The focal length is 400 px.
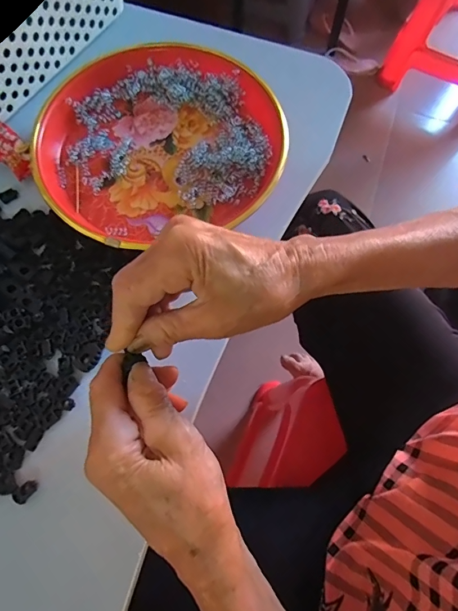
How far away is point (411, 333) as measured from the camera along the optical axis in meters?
0.440

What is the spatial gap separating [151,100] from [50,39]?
10.7 centimetres

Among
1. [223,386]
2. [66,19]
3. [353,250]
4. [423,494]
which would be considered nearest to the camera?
[353,250]

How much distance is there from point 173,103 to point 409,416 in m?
0.405

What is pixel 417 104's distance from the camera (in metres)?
1.366

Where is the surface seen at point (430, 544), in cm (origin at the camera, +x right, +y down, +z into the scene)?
(13.6, 16.2, 27.3)

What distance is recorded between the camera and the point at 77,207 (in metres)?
0.358

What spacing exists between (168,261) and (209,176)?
17.8cm

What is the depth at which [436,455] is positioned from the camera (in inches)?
13.09

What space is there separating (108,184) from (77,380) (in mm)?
176

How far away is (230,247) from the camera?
0.717 feet

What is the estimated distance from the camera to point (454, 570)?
0.743 feet

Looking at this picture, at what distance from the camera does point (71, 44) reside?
0.406m

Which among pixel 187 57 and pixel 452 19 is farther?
pixel 452 19

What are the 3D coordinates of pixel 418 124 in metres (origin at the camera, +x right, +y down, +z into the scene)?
(0.651, -0.624, 1.386)

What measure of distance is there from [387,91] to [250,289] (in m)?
1.561

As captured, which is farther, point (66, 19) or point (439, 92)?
point (439, 92)

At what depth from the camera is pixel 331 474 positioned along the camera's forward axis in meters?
0.459

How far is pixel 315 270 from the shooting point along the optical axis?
230mm

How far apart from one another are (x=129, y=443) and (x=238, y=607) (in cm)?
10.2

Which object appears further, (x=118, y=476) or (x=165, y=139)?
(x=165, y=139)

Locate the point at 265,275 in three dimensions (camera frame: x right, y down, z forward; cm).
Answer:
(2.0, -1.6, 22.0)

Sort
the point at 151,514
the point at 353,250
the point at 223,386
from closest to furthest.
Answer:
the point at 151,514
the point at 353,250
the point at 223,386
